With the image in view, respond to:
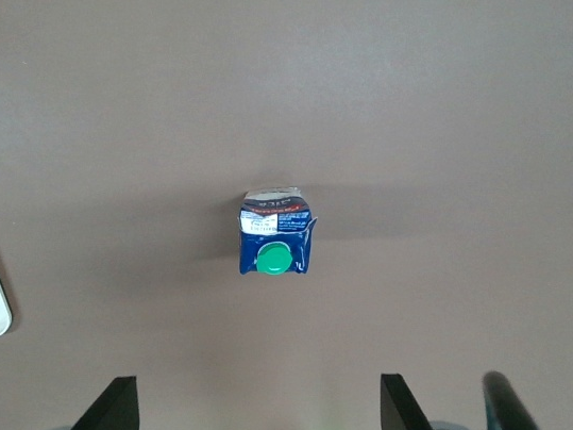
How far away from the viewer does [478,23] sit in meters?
0.539

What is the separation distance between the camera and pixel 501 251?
0.609 meters

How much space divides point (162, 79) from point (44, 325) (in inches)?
16.54

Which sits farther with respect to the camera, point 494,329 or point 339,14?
point 494,329

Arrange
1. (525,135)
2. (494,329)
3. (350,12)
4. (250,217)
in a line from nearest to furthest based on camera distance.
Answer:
(250,217), (350,12), (525,135), (494,329)

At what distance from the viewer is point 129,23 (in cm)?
53.8

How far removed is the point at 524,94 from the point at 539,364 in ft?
1.397

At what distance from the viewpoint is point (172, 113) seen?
56.3cm

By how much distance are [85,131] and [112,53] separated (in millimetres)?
110

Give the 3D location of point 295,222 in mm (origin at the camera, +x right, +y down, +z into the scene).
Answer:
(8, 8, 392)

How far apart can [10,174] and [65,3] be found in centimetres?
24.3

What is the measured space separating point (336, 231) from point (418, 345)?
0.761ft

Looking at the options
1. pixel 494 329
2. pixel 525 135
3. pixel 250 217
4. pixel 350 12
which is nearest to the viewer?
pixel 250 217

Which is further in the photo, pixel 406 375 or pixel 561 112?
pixel 406 375

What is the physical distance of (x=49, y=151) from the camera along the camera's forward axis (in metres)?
0.573

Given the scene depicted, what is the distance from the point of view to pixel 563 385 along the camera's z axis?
26.06 inches

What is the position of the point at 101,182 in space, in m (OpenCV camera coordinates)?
(-0.262, -0.046, 0.584)

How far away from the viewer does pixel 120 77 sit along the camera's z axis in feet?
1.812

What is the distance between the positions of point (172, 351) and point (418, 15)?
59.9cm

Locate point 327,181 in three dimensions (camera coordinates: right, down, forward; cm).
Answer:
(5.9, -4.7, 58.5)

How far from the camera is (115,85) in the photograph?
0.555 meters

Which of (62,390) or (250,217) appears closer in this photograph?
(250,217)

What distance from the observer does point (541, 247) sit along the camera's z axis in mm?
607
